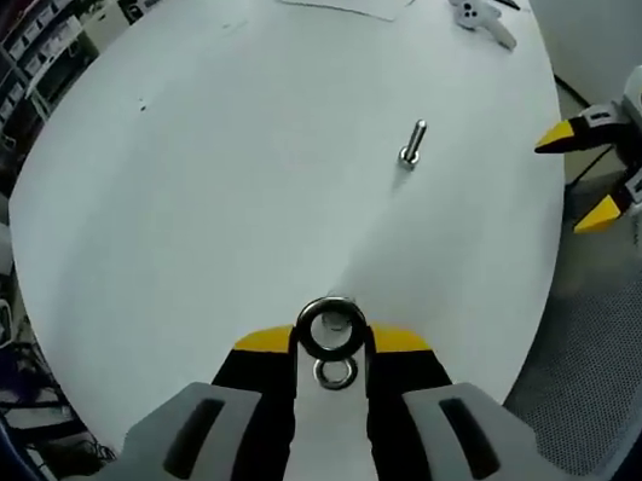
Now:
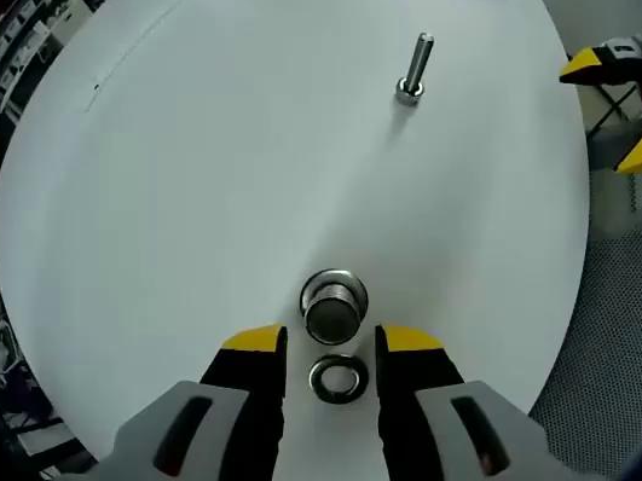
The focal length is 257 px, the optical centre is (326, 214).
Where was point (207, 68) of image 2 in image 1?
[249, 117]
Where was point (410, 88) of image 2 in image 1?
[408, 157]
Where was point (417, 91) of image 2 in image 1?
[414, 159]
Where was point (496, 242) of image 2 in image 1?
[466, 278]
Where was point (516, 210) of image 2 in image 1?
[487, 254]
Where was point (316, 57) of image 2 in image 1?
[339, 121]
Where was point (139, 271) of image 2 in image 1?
[185, 278]
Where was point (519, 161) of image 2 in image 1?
[494, 214]
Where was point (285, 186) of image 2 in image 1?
[310, 226]
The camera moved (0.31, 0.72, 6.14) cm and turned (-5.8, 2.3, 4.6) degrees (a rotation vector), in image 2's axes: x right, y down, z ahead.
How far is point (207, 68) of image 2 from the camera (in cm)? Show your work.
In image 1: (249, 117)
Lens distortion: too large to triangulate
Depth ≈ 19.4 cm
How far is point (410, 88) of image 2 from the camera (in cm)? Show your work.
In image 1: (408, 157)
Lens distortion: too large to triangulate
Depth ≈ 15.9 cm
